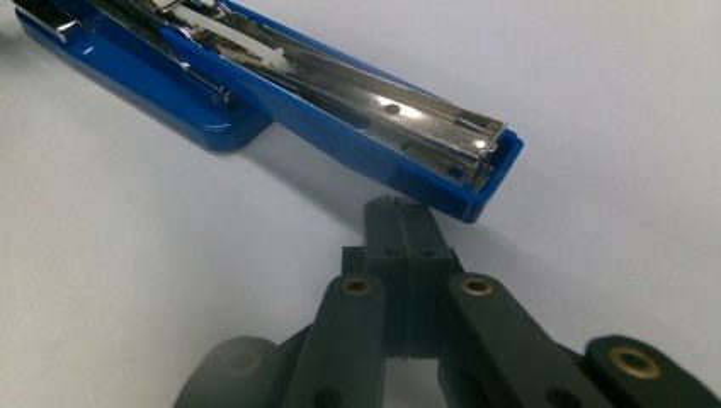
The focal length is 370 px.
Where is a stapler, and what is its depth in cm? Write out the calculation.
Pixel: (201, 62)
Endpoints: (235, 148), (288, 28)
Size in pixels = √((288 - 235)² + (148 - 28)²) = 131 px
Actual size ≈ 4.4 cm
Depth = focal length · actual size / size in pixels = 370 · 4.4 / 131 = 12.4 cm
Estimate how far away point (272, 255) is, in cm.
11.2
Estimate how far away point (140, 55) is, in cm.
13.9
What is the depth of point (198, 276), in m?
0.108
